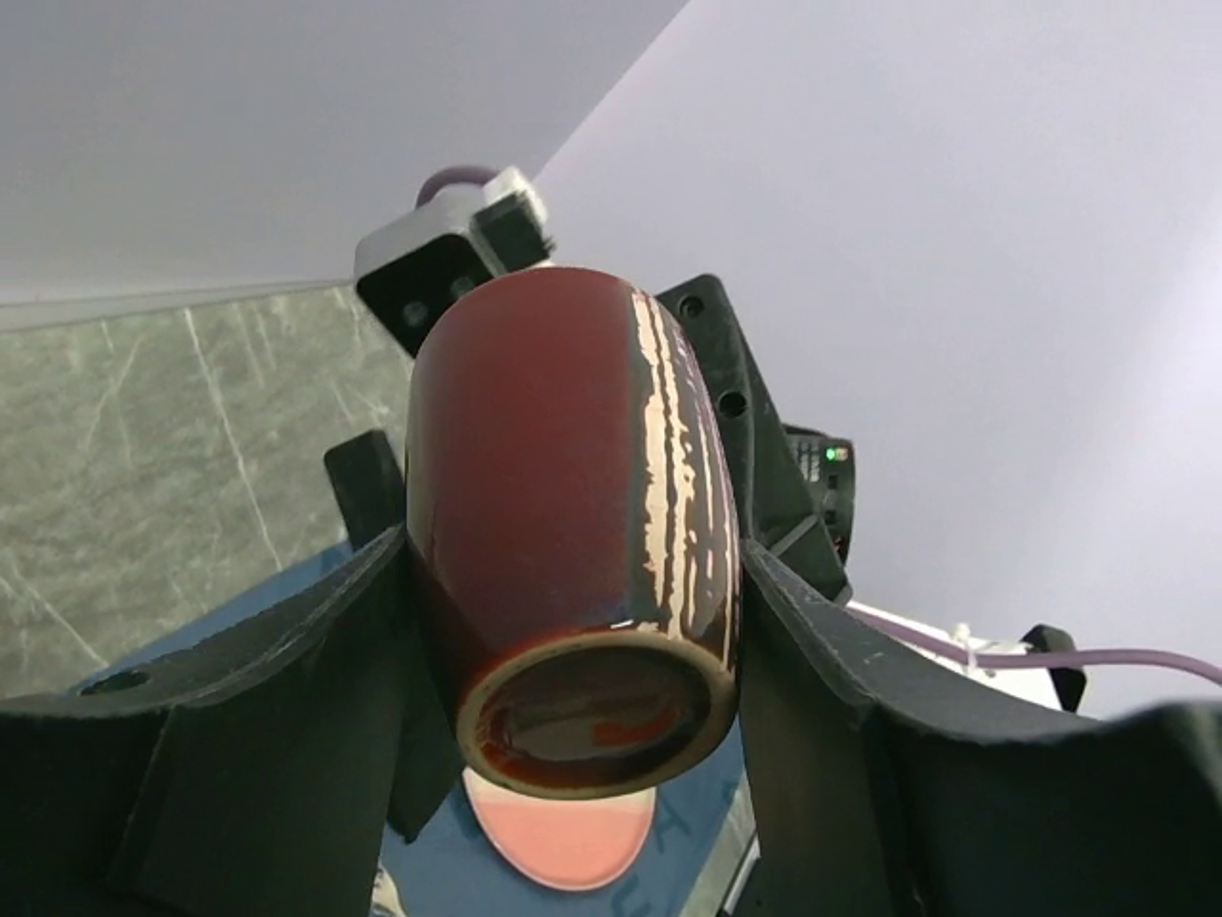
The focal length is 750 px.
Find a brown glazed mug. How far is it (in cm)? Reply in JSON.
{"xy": [554, 421], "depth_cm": 12.0}
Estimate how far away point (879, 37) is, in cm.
64.6
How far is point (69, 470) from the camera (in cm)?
49.8
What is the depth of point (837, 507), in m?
0.287
